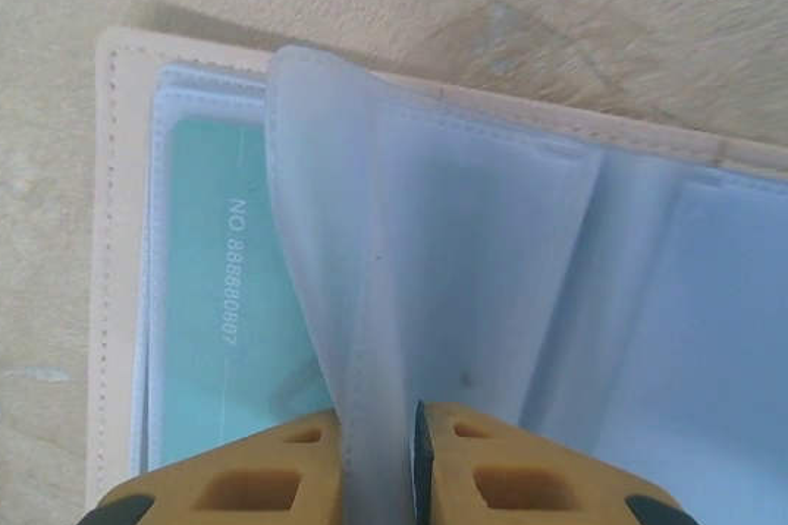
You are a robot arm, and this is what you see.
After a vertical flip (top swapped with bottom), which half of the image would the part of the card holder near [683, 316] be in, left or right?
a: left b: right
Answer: b
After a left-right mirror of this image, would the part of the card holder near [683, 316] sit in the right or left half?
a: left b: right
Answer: a
